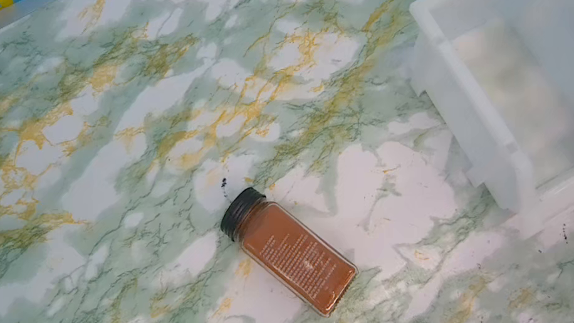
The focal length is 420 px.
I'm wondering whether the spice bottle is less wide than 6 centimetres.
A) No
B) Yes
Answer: B)
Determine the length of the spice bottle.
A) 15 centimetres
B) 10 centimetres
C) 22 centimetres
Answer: B)
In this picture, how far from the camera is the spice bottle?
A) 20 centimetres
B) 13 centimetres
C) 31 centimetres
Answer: C)
